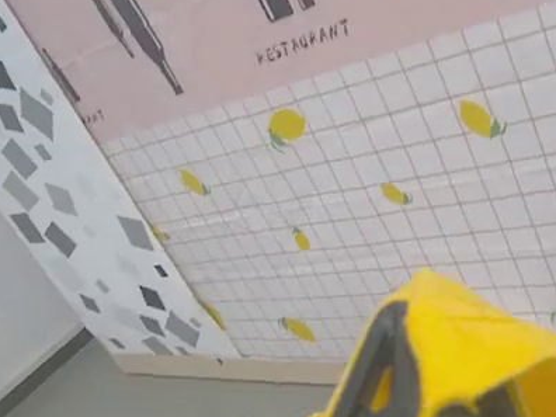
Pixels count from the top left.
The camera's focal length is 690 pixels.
Q: Distance of the point at column 25, row 271 from the lens in metres? Leave out the unit.
A: 2.19
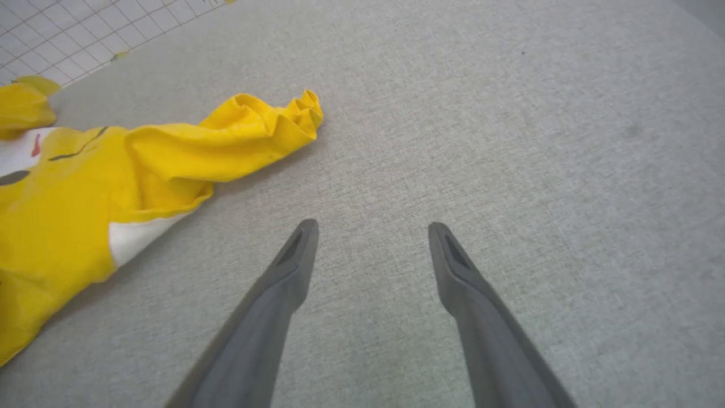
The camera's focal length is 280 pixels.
Q: Distance of the point at column 431, row 339 from the lens in metres? Leave out the unit.
A: 0.13
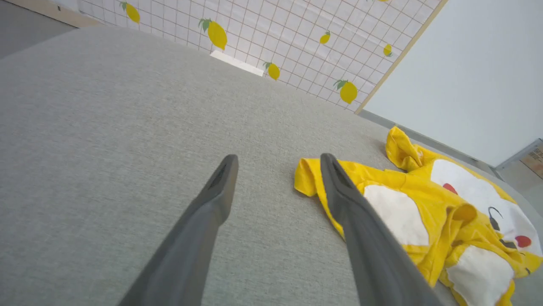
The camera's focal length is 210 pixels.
Q: Distance of the point at column 288, row 62 from the lens in metres? Leave out the unit.
A: 0.83
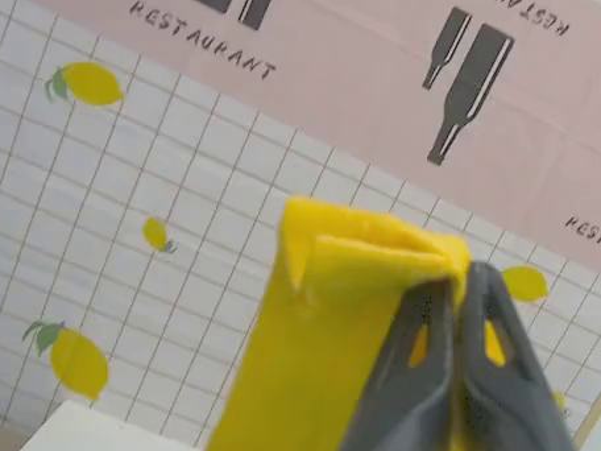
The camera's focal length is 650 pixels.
Q: Distance of the point at column 82, row 63 from the lens in metres? Leave out the unit.
A: 0.80
